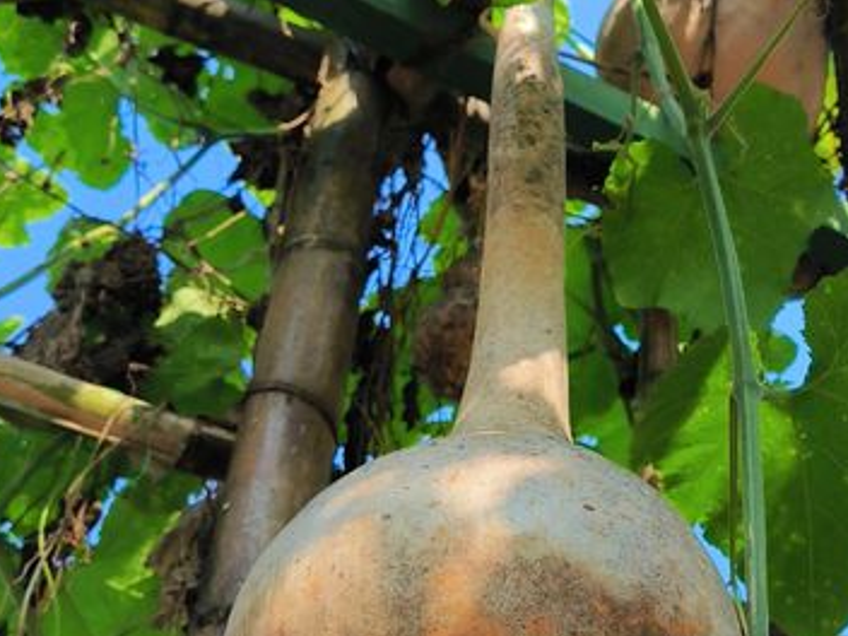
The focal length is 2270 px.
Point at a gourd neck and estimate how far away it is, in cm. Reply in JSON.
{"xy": [521, 244], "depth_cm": 117.1}
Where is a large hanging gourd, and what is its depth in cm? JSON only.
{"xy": [490, 608], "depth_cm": 92.0}
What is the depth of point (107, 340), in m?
1.721
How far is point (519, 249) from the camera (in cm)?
116.9
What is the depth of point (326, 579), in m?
0.948
